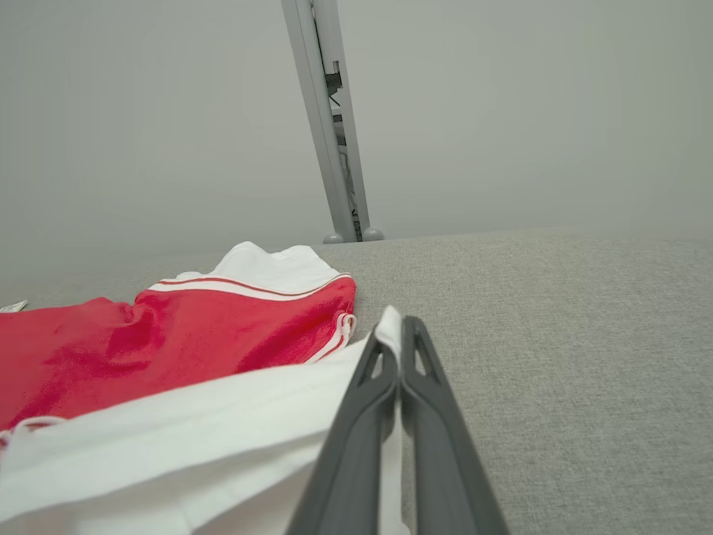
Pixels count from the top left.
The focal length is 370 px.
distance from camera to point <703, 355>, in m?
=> 0.188 meters
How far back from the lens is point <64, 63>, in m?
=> 0.578 meters
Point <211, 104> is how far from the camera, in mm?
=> 589 millimeters
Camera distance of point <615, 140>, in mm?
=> 544 millimeters
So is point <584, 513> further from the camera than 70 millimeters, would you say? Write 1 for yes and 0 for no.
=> 1
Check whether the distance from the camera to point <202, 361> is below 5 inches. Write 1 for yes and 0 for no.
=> 0
